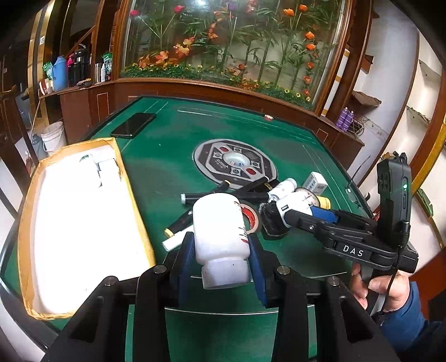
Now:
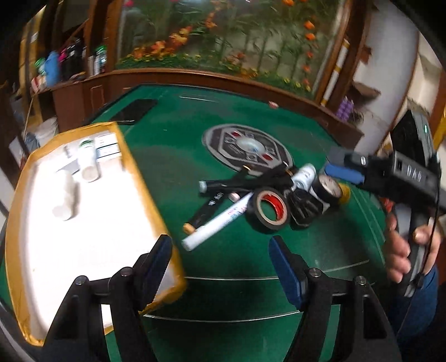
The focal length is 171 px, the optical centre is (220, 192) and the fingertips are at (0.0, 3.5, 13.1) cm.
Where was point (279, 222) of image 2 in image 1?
[250, 231]
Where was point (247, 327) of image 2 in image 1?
[217, 321]
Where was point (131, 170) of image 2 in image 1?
[124, 182]
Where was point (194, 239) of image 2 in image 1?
[172, 242]
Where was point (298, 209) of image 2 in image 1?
[270, 221]
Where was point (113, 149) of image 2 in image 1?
[110, 164]
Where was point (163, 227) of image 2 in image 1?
[146, 232]
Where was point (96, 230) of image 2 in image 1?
[92, 232]
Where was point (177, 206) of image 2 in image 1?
[161, 214]
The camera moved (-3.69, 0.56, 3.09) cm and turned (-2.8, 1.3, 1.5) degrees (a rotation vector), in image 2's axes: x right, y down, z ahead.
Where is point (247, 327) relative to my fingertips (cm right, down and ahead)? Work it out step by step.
Same point in image 1: (217, 321)
Lens distortion: too large to triangulate
Depth by eye ≈ 12.4 cm
Right of the camera ≈ 2.6 cm
Down from the camera ≈ 12.9 cm
Offset = (right, down, depth) − fingertips = (2.6, 12.9, 12.4) − (0.0, 3.5, 13.1) = (2.6, 9.4, -0.7) cm
Between the fingers? no
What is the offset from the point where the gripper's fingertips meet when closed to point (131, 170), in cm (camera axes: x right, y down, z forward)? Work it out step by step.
Same point in image 1: (124, 182)
Lens distortion: too large to triangulate
Depth by eye ≈ 17.7 cm
Right of the camera ≈ -10.2 cm
Down from the camera ≈ -2.5 cm
Offset = (right, down, depth) − fingertips = (-10.2, -2.5, 17.7) − (0.0, 3.5, 13.1) = (-10.2, -6.0, 4.6) cm
Between the fingers? no
